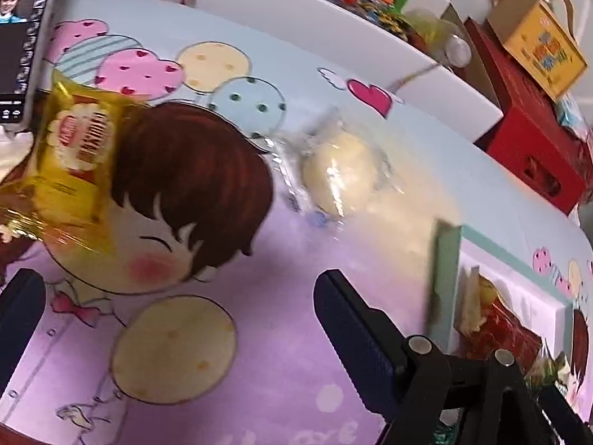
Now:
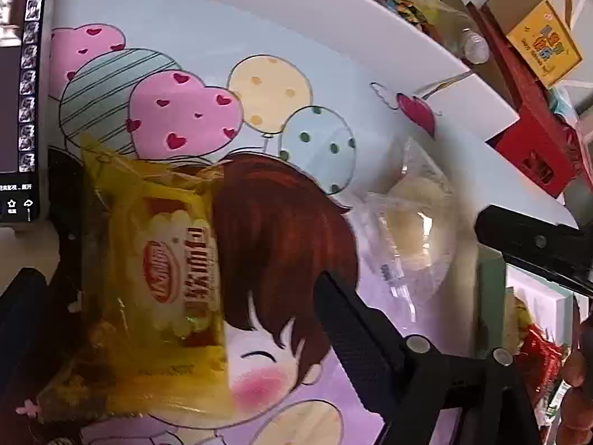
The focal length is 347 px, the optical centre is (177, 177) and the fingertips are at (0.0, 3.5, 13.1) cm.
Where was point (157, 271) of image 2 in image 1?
[66, 129]
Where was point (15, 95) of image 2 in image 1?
[20, 49]
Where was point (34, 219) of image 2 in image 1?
[18, 122]
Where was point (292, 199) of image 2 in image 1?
[210, 135]
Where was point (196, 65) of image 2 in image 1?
[156, 46]
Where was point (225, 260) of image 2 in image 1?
[139, 162]
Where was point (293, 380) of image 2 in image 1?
[185, 272]
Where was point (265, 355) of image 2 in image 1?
[162, 243]
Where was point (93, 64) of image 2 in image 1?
[82, 43]
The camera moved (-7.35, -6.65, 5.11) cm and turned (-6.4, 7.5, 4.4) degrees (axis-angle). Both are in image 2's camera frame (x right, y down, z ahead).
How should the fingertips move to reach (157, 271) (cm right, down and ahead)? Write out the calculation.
Match in image 1: (66, 129)
Lens distortion: small
With the camera's turn undone = (66, 129) rotated by (6.4, -7.5, -4.4) degrees = (5, 96)
Disparity in y = 96 - 271 = -175 px
Pixels from centre = 96 - 177 = -81 px
Depth = (focal length * move down - pixels from centre * move ahead) / disparity = (347 * (-6.65) - (-81) * 5.11) / (-175) = (-2307.55 - (-413.91)) / (-175) = -1893.64 / (-175) = 10.8 cm
Right of the camera: about -0.7 cm
Down from the camera: about 3.1 cm
Offset = (right, down, depth) - fingertips = (-0.7, 3.1, 10.8) - (0.0, 3.5, 13.1) = (-0.7, -0.4, -2.3) cm
Between the fingers? yes
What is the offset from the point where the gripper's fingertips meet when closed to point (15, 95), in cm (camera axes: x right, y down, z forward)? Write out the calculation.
Match in image 1: (20, 49)
Lens distortion: too large to triangulate
Estimated depth: about 13.7 cm
Right of the camera: about -7.1 cm
Down from the camera: about -3.6 cm
Offset = (right, down, depth) - fingertips = (-7.1, -3.6, 13.7) - (0.0, 3.5, 13.1) = (-7.1, -7.1, 0.6) cm
Between the fingers? no
